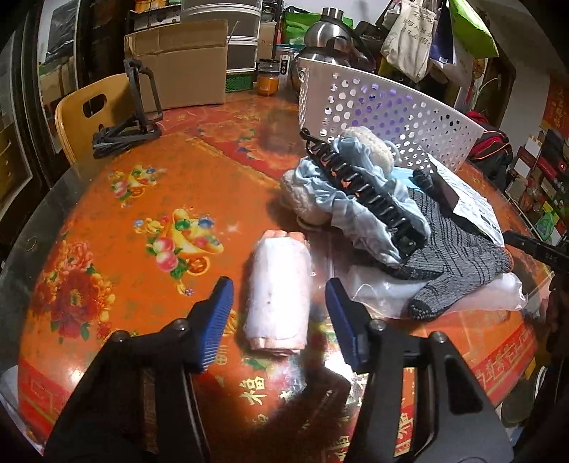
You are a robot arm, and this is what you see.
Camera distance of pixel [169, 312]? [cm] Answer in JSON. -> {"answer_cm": 11.7}
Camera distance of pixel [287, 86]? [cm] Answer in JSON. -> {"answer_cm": 55.9}
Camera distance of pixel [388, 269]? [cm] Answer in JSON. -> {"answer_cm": 12.3}
